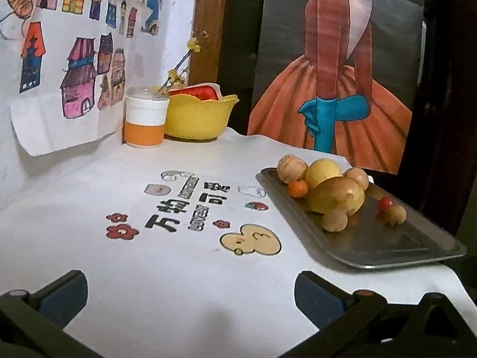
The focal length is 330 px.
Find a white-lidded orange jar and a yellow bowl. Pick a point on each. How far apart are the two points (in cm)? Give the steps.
White-lidded orange jar: pixel (145, 107), depth ≈ 57.7 cm
Yellow bowl: pixel (191, 119), depth ≈ 65.7 cm
Offset across the image ≈ 8.5 cm
Depth offset = 65.7 − 57.7 = 8.0 cm
Straight-line distance = √(offset across the image² + depth offset²) = √(8.5² + 8.0²) = 11.7 cm
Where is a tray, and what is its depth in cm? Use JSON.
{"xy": [369, 243], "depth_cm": 32.5}
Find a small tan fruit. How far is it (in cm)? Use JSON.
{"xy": [335, 220], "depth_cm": 33.9}
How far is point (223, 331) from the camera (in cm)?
19.5
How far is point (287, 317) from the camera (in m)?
0.211
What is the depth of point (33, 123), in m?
0.334
